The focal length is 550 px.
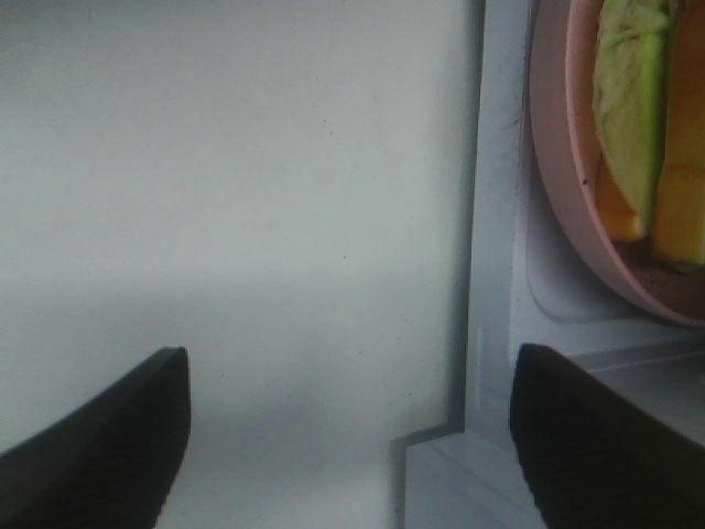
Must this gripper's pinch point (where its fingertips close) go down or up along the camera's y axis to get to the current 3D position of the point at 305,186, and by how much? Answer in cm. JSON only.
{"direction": "up", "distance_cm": 5.7}

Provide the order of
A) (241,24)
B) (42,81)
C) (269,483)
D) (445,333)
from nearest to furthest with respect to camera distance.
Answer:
(42,81), (241,24), (269,483), (445,333)

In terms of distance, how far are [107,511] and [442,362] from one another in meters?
0.225

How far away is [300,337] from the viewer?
252 mm

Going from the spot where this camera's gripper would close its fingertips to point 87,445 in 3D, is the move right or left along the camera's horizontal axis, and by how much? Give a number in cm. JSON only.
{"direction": "left", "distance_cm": 3.7}

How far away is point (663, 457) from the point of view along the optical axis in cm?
7.5

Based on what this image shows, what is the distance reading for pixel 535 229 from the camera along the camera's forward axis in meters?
0.251

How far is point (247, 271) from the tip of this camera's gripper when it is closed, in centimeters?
12.8

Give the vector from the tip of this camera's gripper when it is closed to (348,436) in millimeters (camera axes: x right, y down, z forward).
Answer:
(-2, 63, 147)

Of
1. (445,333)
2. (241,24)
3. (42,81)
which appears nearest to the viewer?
(42,81)

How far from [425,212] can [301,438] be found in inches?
4.88

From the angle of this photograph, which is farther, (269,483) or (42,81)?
(269,483)

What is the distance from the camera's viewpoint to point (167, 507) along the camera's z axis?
231 mm

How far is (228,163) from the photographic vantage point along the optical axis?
0.757ft

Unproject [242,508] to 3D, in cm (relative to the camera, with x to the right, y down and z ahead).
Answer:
(-4.8, 11.7, 24.6)

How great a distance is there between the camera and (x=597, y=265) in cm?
23.9

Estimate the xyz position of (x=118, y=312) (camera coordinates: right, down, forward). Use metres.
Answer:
(-0.091, 0.027, 0.216)

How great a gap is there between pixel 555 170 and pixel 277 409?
15.9cm

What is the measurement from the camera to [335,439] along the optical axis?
0.264 meters

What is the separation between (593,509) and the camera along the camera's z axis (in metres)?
0.089

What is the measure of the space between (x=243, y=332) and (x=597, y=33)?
19.4cm

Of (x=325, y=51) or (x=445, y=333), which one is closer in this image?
(x=325, y=51)

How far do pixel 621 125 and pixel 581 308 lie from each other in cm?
9.3

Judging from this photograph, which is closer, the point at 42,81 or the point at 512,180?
the point at 42,81

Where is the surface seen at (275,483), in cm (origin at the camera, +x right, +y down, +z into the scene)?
(-3.5, 10.9, 25.2)

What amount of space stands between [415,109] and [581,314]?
0.132 meters

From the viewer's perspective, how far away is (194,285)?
0.749 ft
